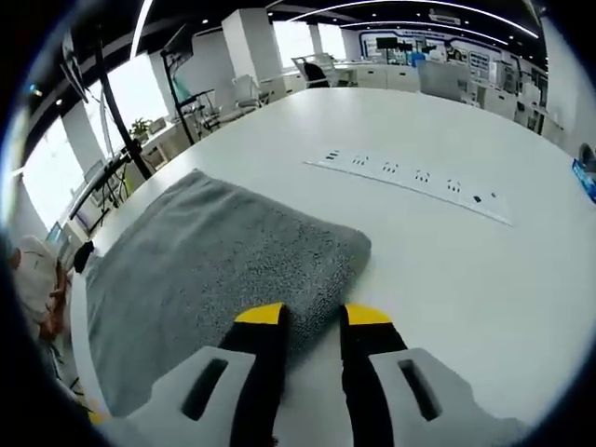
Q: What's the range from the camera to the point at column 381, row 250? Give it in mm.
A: 152
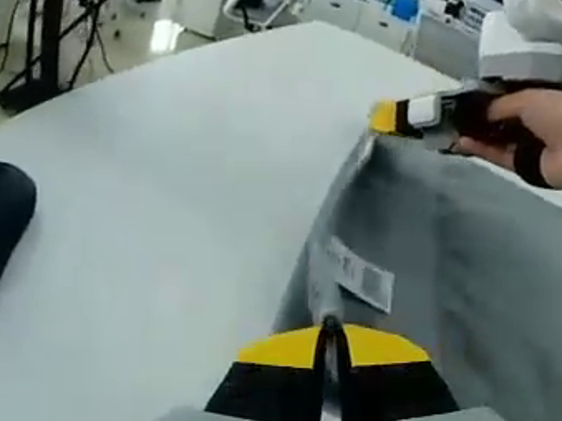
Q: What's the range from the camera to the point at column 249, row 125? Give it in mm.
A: 309
